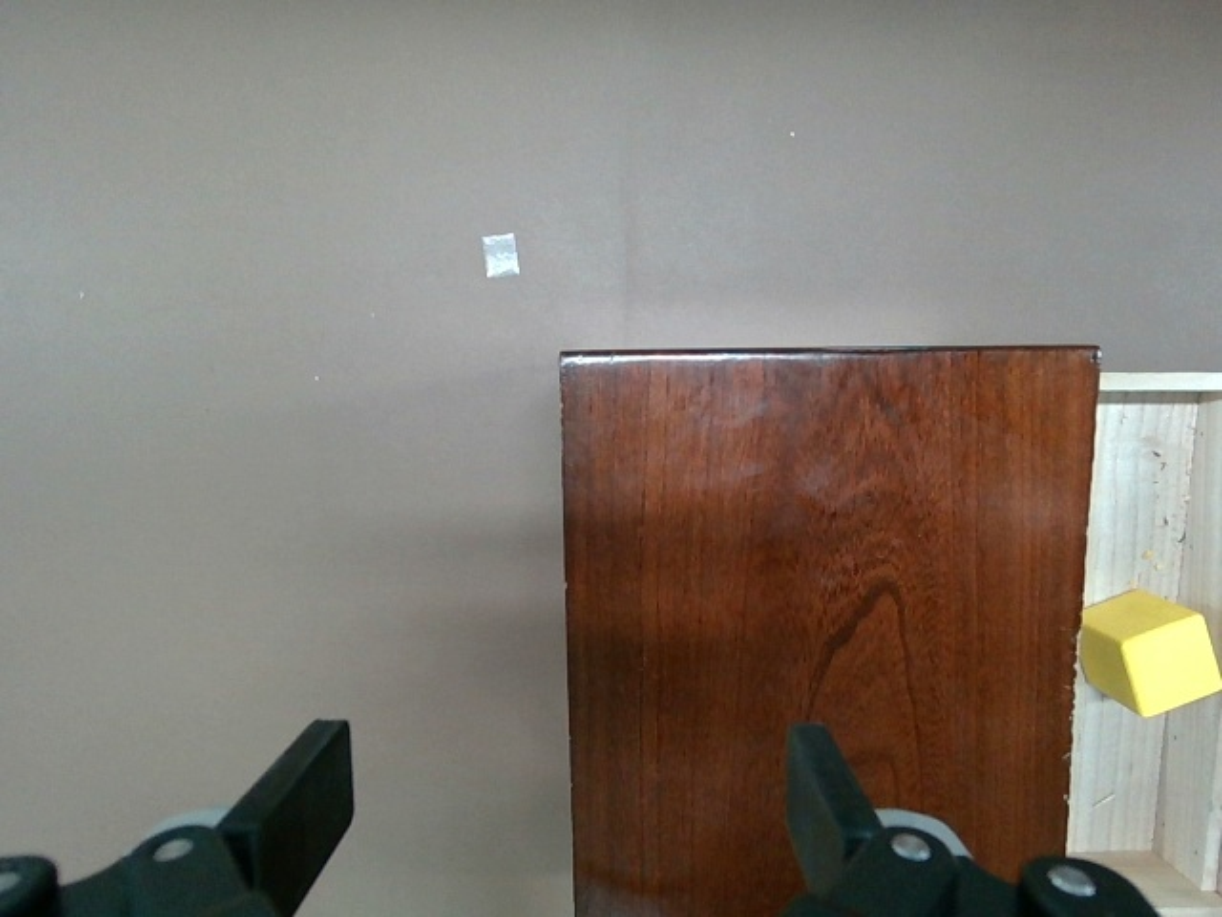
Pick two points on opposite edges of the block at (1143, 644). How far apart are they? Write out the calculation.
Actual size ≈ 7.0 cm
Edges: (1126, 592), (1166, 712)
Size in the image = √((1166 - 1126)² + (712 - 592)²) = 126 px
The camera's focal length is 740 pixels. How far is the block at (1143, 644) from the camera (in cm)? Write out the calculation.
Distance from the camera = focal length · actual size / size in the image = 740 · 7.0 / 126 = 41.1 cm
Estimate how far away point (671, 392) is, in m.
0.351
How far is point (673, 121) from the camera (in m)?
0.536
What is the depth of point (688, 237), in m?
0.546
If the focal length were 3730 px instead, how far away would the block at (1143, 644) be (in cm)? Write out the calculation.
Distance from the camera = focal length · actual size / size in the image = 3730 · 7.0 / 126 = 207.2 cm
